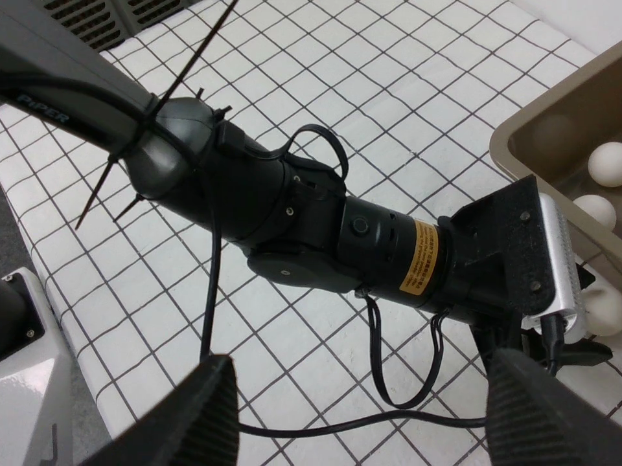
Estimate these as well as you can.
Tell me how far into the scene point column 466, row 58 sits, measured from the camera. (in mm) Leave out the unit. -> 608
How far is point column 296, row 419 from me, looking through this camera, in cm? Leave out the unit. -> 40.0
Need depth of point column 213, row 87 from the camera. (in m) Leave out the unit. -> 0.622
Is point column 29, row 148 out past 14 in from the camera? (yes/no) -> Yes
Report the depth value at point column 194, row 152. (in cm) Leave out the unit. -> 26.8
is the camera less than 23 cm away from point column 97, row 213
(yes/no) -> No
